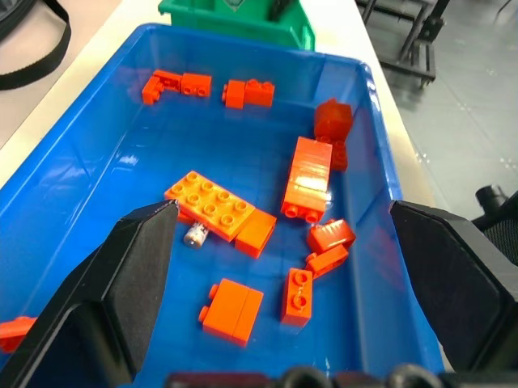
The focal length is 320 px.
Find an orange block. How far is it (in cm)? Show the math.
Pixel: (297, 287)
Opposite edges: (295, 325), (301, 269)
Apparent size = sqrt((301 - 295)^2 + (325 - 269)^2) = 56 px
Real size: about 3.4 cm
Depth = focal length * real size / apparent size = 320 * 3.4 / 56 = 19.4 cm
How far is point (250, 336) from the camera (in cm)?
19.1
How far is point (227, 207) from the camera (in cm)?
22.0
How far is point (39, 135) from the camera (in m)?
0.267
